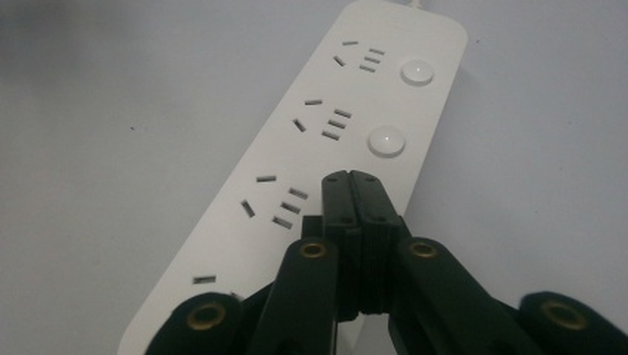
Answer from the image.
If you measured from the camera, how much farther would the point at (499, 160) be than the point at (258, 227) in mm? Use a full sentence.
The distance from the camera to the point at (499, 160) minus the distance to the point at (258, 227) comes out to 46 millimeters.

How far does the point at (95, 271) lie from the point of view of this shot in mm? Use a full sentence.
In camera coordinates, the point at (95, 271) has a depth of 143 millimeters.

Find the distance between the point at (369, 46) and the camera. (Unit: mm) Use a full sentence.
In this image, the depth of the point at (369, 46) is roughly 161 millimeters.

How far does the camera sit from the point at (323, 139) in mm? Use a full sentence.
The camera's distance to the point at (323, 139) comes out to 135 millimeters.

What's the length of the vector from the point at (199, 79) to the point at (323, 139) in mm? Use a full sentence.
Measured in 3D, the distance from the point at (199, 79) to the point at (323, 139) is 107 millimeters.

